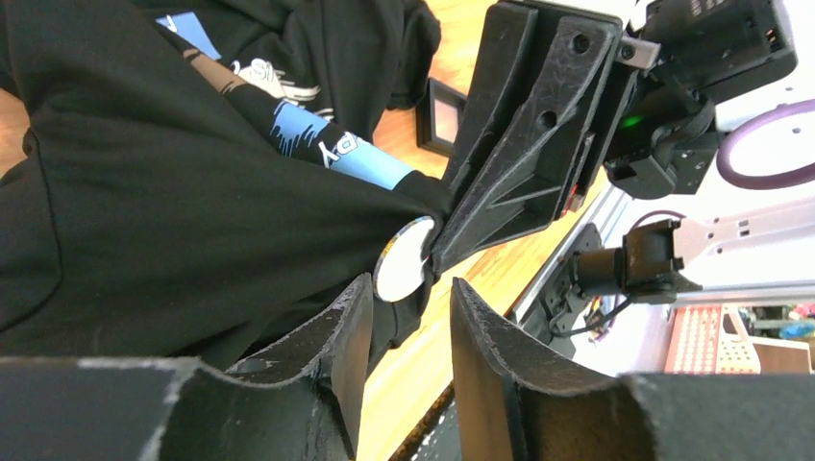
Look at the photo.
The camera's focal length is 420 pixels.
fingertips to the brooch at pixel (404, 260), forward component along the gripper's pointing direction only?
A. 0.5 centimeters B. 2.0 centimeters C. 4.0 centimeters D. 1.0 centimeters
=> B. 2.0 centimeters
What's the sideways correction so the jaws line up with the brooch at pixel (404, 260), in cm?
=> Left 0.3 centimeters
